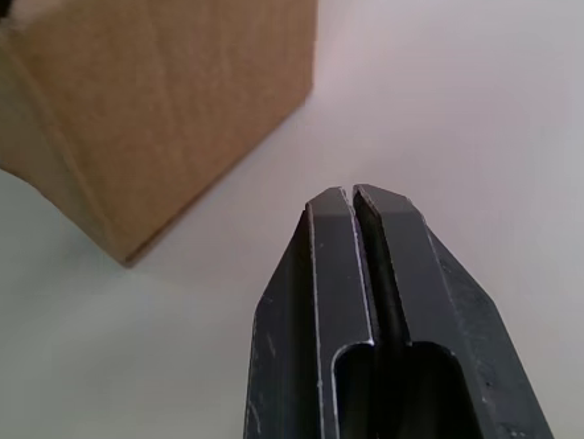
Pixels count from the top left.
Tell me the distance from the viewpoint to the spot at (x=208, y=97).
approx. 4.2 inches

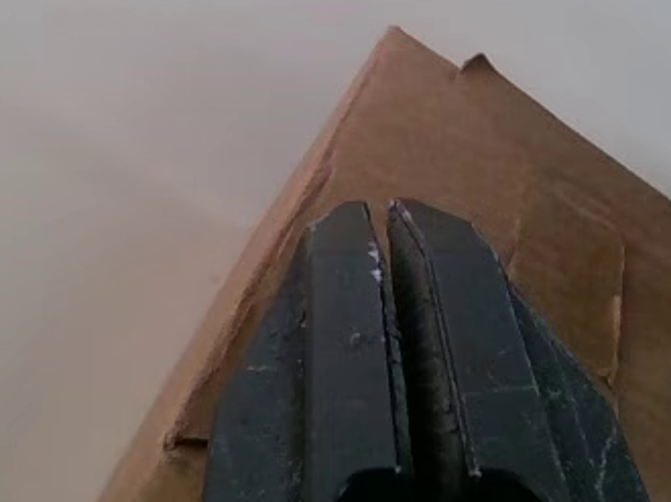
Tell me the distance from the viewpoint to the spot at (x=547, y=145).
approx. 5.9 inches

